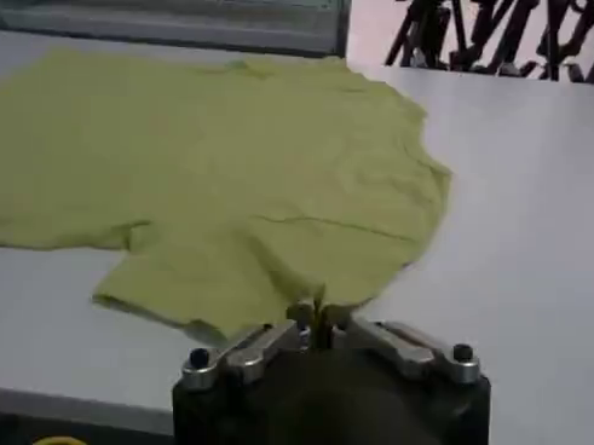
Query: Does the point at (491, 350) sit beyond the 0.5 meters mark from the camera? Yes or no?
Result: no
Query: Depth reading at the T-shirt at (218, 181)? (in metres)
Result: The camera sees the T-shirt at (218, 181) at a depth of 0.330 meters.
Query: camera to the point at (75, 185) distance pls
(in metres)
Result: The depth of the point at (75, 185) is 0.313 meters.
Query: please estimate depth for the point at (177, 195)
(in metres)
Result: From where the picture was taken, the point at (177, 195) is about 0.310 meters away.
Query: Estimate how far from the lens the point at (530, 85) is. (in metres)
Result: In camera coordinates, the point at (530, 85) has a depth of 0.592 meters.
Query: What's farther from the viewpoint: the point at (587, 93) or the point at (58, 279)?
Result: Between the point at (587, 93) and the point at (58, 279), the object deeper in the scene is the point at (587, 93).
Query: How far away does the point at (15, 150) sit from the point where this was shot? (in metres)
Result: From the viewpoint of this photo, the point at (15, 150) is 0.354 meters away.
Query: I'd like to know the distance between the T-shirt at (218, 181) and the point at (491, 350). (in metres)
Result: The estimated distance from the point at (491, 350) to the T-shirt at (218, 181) is 0.230 meters.
